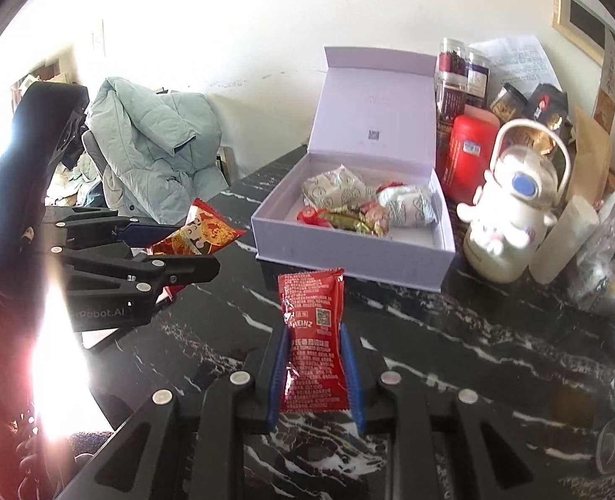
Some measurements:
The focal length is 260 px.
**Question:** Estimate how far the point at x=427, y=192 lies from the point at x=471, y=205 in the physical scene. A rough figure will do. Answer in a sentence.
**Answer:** The distance is about 15 centimeters.

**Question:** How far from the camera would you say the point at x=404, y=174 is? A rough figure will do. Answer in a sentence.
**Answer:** The depth is 41 centimeters.

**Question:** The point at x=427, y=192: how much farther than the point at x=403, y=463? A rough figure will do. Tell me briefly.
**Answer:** By about 28 centimeters.

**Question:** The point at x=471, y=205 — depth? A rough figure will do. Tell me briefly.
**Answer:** Around 40 centimeters.

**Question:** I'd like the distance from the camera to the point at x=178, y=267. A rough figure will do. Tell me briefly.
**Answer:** 14 centimeters, roughly.

